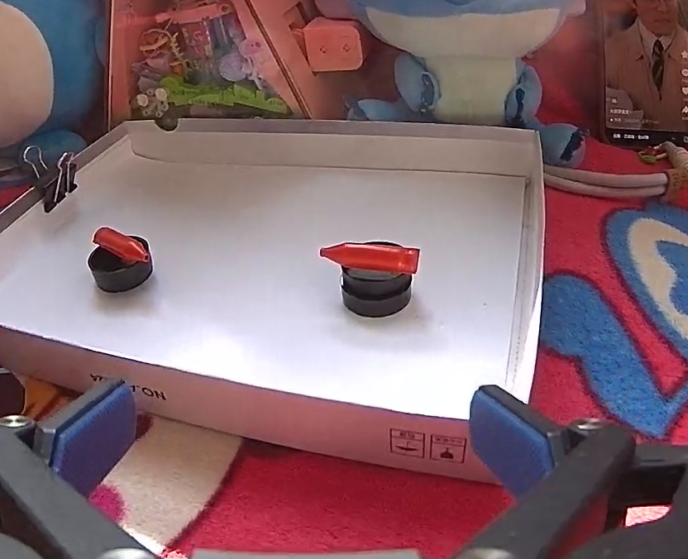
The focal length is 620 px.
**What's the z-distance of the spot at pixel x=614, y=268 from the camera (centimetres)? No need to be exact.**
29 cm

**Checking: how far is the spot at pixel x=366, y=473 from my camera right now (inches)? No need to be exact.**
9 in

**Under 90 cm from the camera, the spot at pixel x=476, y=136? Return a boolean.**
true

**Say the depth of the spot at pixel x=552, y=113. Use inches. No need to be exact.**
17 in

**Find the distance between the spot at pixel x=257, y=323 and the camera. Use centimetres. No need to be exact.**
29 cm

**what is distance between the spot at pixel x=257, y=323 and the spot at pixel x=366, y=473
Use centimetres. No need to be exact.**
10 cm

